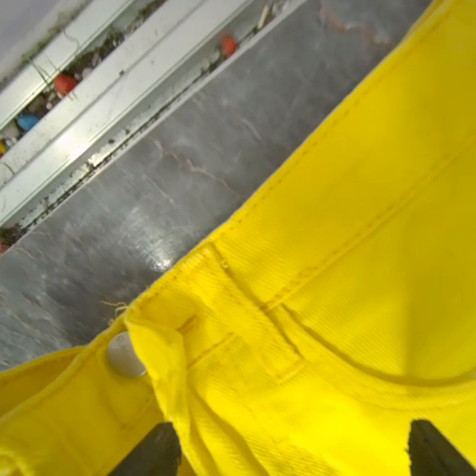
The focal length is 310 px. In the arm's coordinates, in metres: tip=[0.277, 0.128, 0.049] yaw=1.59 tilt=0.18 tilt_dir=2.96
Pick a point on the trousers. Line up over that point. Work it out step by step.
Trousers: at (450, 273)
Going straight down, the gripper lands at: (283, 387)
Offset right in the image ≈ 0.061 m
Offset up in the image ≈ 0.040 m
Image right, in the arm's axes = (cos(yaw), sin(yaw)) = (cos(1.59), sin(1.59)) = (-0.019, 1.000)
Image up, in the arm's axes = (-sin(yaw), cos(yaw)) = (-1.000, -0.019)
Move = offset right * image right + offset up * image up = 0.061 * (-0.019, 1.000) + 0.040 * (-1.000, -0.019) = (-0.041, 0.060) m
Target = tip + move = (0.277, 0.128) + (-0.041, 0.060) = (0.236, 0.188) m
Length of the move = sqrt((-0.041)^2 + 0.060^2) = 0.073 m
Lined up already (within 0.02 m)? 0.073 >= 0.02, so no
